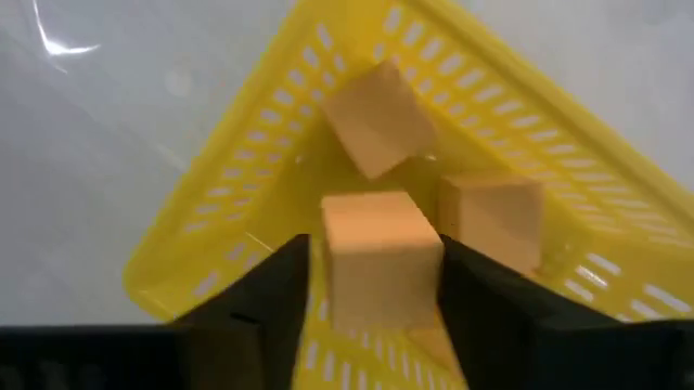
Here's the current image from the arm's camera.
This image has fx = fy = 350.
1. Check the distance from my fingertips to the orange cube at (381, 255).
19 mm.
